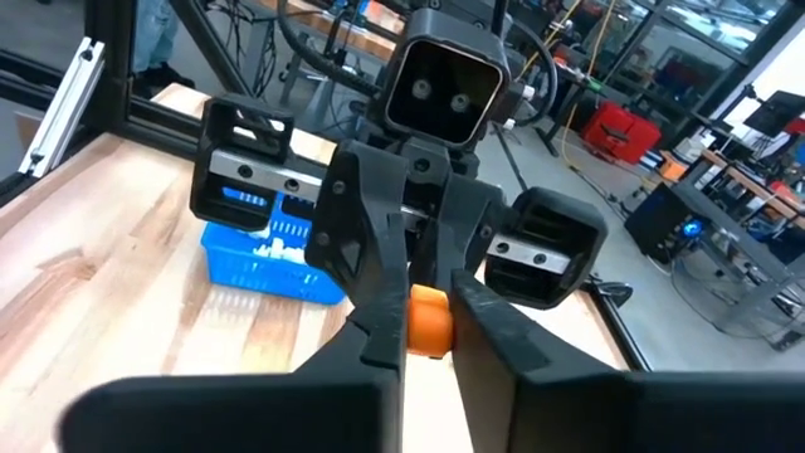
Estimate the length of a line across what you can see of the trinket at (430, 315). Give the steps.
Real size ≈ 1.7 cm
Edges: (430, 287), (430, 357)
Size in the image = 357 − 287 = 70 px
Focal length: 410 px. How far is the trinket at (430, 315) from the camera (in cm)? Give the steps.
Depth = focal length × real size ÷ size in the image = 410 × 1.7 ÷ 70 = 10.0 cm
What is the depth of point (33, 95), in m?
0.460
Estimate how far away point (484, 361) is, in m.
0.077
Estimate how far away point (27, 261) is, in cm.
32.8
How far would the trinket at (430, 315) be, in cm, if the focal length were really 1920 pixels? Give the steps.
Depth = focal length × real size ÷ size in the image = 1920 × 1.7 ÷ 70 = 46.6 cm
